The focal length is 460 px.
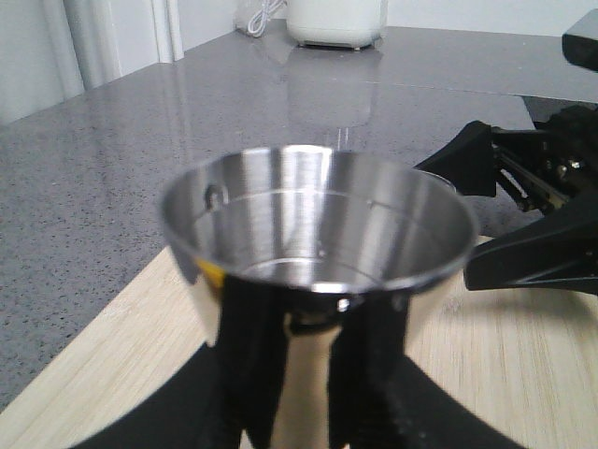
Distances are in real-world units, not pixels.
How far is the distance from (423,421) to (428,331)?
0.207 metres

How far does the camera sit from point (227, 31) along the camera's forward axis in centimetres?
108.7

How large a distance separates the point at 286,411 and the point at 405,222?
52 mm

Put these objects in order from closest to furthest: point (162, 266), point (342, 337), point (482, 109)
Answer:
point (342, 337), point (162, 266), point (482, 109)

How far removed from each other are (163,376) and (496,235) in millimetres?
277

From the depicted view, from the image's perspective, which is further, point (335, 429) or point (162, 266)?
point (162, 266)

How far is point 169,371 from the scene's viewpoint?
232mm

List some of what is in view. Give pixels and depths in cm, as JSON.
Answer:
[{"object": "white appliance", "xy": [336, 19], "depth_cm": 92.5}, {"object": "jigger", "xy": [318, 225], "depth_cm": 11.6}]

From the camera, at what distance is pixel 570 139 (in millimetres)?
261

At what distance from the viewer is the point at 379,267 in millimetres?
118

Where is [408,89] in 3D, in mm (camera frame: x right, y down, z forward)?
(175, -186, 739)

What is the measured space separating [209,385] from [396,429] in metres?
0.028

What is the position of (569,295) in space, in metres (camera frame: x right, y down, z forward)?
(0.167, 0.055, 0.289)

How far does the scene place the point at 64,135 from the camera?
0.538 m

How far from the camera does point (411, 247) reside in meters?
0.106

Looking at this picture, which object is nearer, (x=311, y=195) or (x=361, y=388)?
(x=361, y=388)

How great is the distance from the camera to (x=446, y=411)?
0.066m

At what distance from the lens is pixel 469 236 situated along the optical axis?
87mm
